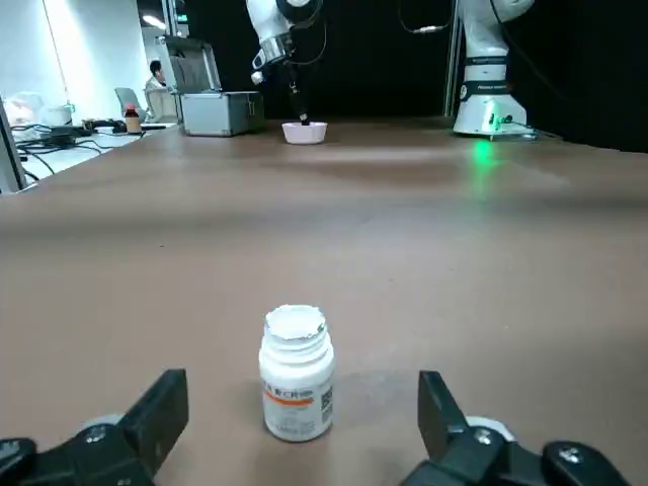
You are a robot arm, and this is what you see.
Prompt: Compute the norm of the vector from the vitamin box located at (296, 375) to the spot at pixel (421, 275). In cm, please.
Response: about 19 centimeters

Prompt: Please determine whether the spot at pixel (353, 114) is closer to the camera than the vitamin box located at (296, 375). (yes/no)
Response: no

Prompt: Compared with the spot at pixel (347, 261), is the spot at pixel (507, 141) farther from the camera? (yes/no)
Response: yes

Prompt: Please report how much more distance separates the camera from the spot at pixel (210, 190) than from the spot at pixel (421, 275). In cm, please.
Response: about 26 centimeters

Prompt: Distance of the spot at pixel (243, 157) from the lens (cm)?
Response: about 84 centimeters

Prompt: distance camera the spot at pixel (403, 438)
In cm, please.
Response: about 18 centimeters

